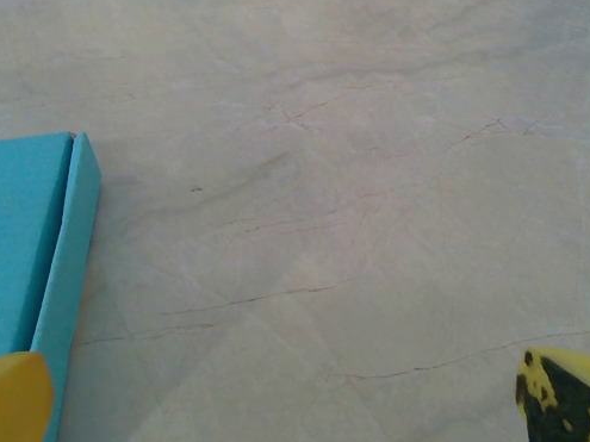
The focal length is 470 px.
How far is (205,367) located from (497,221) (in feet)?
0.411

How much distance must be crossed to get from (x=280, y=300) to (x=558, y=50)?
8.17 inches

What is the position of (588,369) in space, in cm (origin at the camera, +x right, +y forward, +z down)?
(5.0, 8.2, 2.5)

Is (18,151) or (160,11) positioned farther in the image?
(160,11)

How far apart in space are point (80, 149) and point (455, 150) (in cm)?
16.1

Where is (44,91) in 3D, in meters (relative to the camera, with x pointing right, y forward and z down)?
(-0.138, 0.248, -0.072)

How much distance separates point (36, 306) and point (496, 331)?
0.150 meters

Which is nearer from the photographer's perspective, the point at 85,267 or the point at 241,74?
the point at 85,267

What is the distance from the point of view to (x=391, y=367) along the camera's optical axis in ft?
0.516

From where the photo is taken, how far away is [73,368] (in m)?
0.159

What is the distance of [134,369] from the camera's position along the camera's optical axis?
158 mm

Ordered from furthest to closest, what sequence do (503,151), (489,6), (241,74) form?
(489,6)
(241,74)
(503,151)

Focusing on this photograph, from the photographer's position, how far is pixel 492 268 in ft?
0.583

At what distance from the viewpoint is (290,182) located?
20.5 centimetres

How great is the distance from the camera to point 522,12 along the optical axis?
27.6 centimetres

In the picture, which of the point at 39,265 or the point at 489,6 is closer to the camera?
the point at 39,265

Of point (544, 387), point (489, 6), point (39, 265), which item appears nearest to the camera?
point (544, 387)

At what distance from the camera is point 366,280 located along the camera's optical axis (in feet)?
0.577

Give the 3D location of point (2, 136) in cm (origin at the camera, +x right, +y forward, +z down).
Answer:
(-14.8, 22.8, -4.3)

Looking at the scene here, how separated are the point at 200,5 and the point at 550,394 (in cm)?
28.9

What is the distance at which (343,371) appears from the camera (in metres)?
0.157

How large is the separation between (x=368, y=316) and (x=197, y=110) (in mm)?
135

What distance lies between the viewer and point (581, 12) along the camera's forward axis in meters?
0.274
